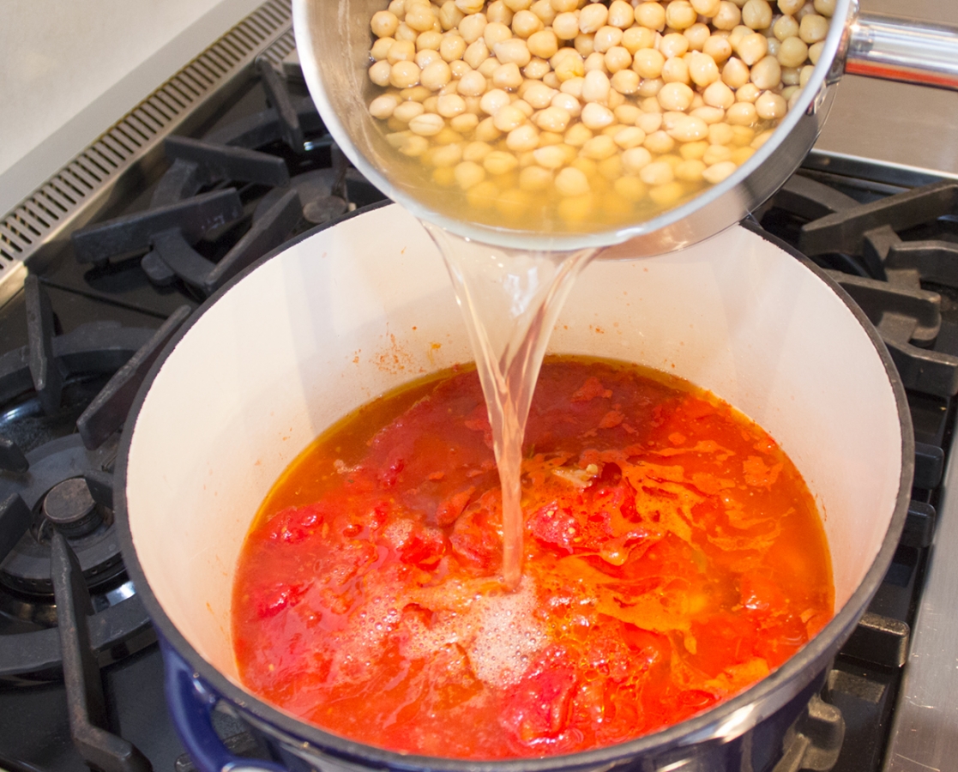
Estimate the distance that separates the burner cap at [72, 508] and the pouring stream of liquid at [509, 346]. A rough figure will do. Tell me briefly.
19 centimeters
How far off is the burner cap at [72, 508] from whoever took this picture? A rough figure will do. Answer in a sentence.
I'd say 57 centimeters.
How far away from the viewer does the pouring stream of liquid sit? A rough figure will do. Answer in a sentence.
It's 55 centimeters away.
